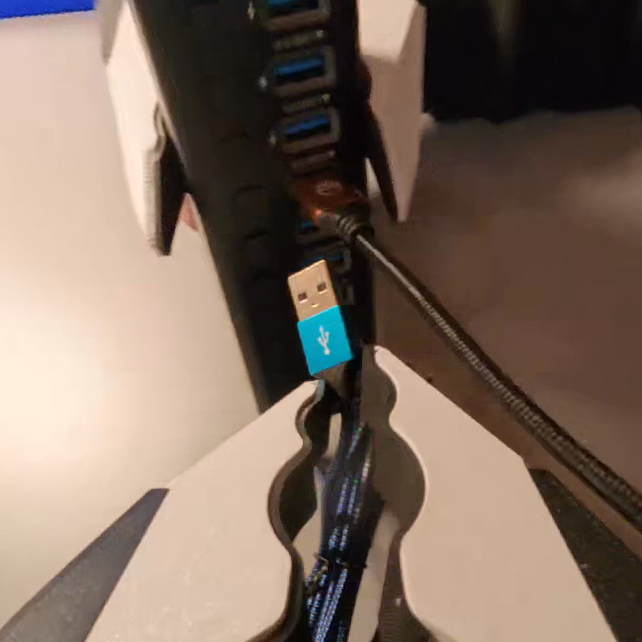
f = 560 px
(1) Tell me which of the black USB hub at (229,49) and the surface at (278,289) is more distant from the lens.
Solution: The surface at (278,289)
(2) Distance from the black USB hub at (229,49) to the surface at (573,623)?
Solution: About 0.133 meters
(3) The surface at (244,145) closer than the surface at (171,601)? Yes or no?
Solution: No
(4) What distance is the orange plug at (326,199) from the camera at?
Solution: About 0.150 meters
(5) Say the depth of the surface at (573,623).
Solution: About 0.064 meters
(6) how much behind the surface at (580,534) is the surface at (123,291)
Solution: About 0.234 meters
